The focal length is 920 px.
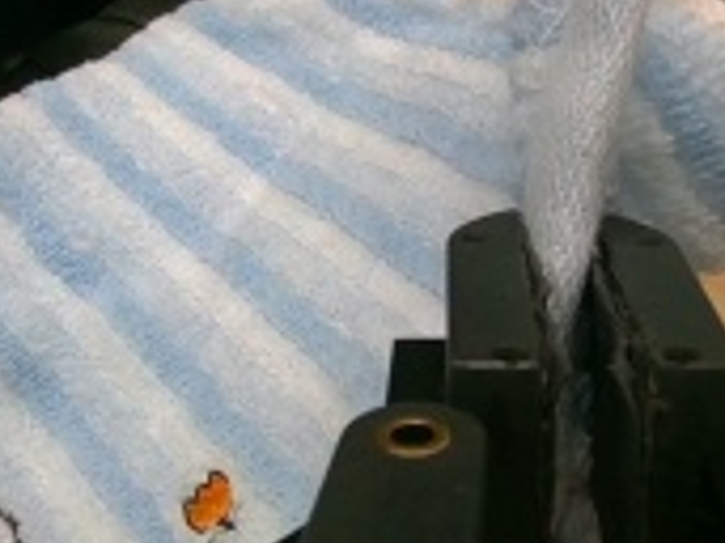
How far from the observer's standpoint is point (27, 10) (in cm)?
133.9

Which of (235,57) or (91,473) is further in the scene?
(235,57)

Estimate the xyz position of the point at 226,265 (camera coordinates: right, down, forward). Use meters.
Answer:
(-0.022, -0.001, 0.157)

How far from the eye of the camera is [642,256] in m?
0.093

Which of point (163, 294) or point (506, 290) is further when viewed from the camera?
point (163, 294)

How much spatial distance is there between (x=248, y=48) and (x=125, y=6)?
134.1cm

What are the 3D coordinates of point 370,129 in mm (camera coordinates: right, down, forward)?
(2, -27, 173)

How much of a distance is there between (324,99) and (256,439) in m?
0.077

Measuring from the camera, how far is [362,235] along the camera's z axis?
6.22 inches

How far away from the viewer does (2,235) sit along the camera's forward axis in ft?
0.529

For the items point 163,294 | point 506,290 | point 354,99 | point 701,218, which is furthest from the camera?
point 354,99

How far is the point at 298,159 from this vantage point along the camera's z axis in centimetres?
17.1

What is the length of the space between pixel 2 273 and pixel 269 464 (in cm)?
6.3

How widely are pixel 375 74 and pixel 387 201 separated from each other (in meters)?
0.031

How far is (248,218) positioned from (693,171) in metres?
0.077

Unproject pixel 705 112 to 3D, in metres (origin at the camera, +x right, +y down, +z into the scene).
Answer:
(0.048, -0.022, 0.123)

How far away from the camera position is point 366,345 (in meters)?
0.137

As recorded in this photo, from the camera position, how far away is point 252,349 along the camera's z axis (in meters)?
0.142

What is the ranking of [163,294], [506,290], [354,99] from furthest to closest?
[354,99] → [163,294] → [506,290]

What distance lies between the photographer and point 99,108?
17.6 cm

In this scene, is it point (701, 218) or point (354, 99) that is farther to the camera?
point (354, 99)

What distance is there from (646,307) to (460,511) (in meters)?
0.031

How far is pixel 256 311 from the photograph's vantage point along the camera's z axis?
14.8cm
